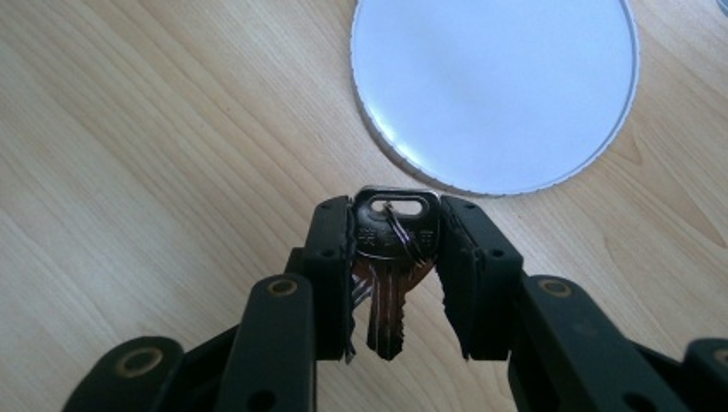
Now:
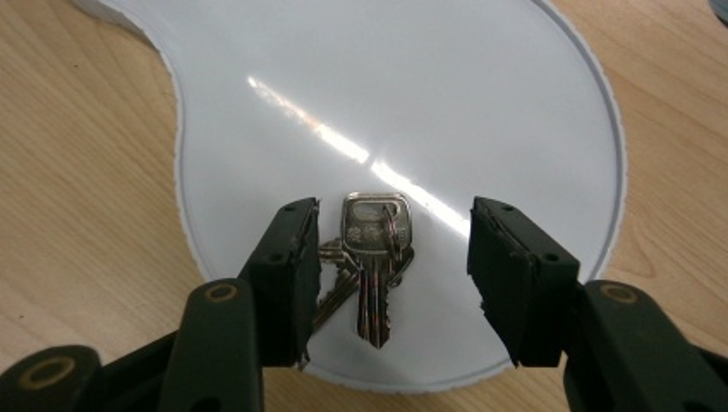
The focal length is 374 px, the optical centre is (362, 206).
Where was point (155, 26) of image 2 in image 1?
out of view
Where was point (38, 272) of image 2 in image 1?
[240, 84]
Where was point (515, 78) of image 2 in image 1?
[574, 14]
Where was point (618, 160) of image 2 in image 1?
[632, 78]
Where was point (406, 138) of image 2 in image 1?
[497, 37]
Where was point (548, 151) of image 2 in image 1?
[587, 64]
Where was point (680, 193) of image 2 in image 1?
[669, 113]
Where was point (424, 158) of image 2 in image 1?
[507, 53]
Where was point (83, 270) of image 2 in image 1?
[269, 88]
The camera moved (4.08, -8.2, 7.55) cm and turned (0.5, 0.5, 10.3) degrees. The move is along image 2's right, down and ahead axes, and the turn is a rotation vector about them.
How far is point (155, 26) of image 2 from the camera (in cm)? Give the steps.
In image 1: out of view, so can't triangulate
Depth by eye ~ 13.7 cm
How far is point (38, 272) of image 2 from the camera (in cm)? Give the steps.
In image 1: (240, 84)
Lens distortion: small
Corrected for the turn = (240, 84) rotated by (-0.5, -0.5, -10.3) degrees = (217, 111)
Disparity in x = 217 - 38 = 179 px
Pixels from centre = 217 - 362 = -145 px
Depth = (focal length * move right - pixels from centre * move ahead) / disparity = (374 * 4.08 - (-145) * 7.55) / 179 = (1525.92 - (-1094.75)) / 179 = 2620.67 / 179 = 14.6 cm
